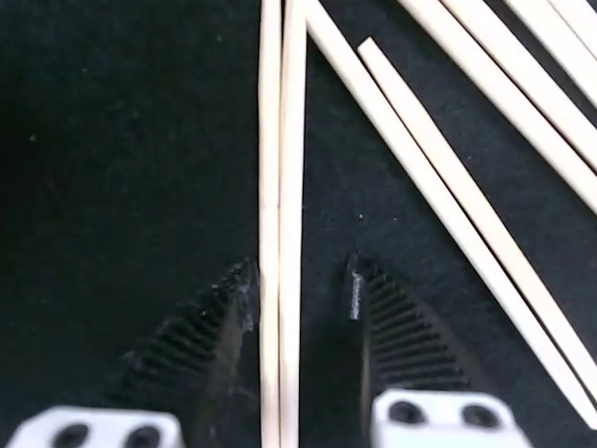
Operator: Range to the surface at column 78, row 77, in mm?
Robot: 103 millimeters.
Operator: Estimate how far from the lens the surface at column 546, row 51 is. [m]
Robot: 0.108 meters.
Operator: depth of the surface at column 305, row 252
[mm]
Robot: 121 millimeters.
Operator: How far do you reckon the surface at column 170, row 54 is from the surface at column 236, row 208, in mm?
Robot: 41 millimeters.
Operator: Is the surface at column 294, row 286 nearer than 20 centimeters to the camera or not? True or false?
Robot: True.
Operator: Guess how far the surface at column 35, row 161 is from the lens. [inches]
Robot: 4.3 inches.
